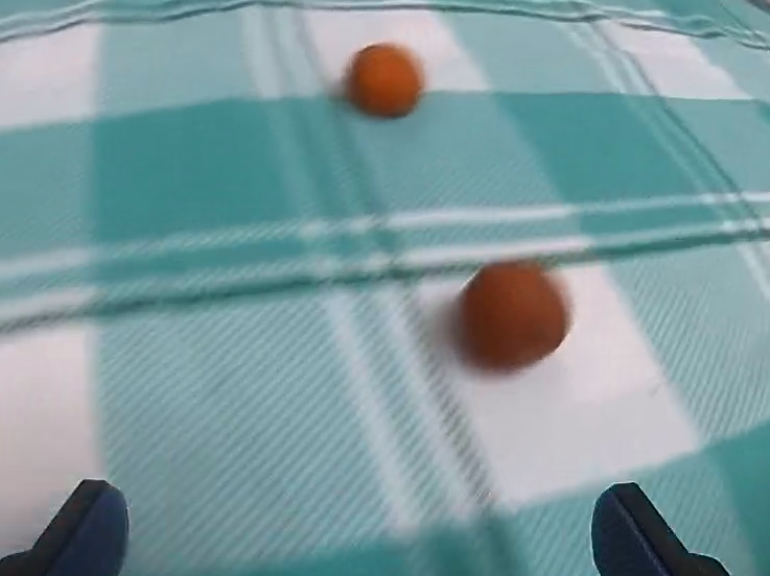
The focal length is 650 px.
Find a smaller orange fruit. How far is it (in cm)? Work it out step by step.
Location: (387, 81)
Opposite edges: (347, 80), (422, 80)
Apparent span = 422 - 347 = 75 px
Actual span ≈ 2.9 cm
Depth = focal length · actual span / apparent span = 650 · 2.9 / 75 = 25.1 cm
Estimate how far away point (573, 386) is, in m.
0.183
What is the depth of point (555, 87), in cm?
28.2
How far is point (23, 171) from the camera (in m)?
0.207
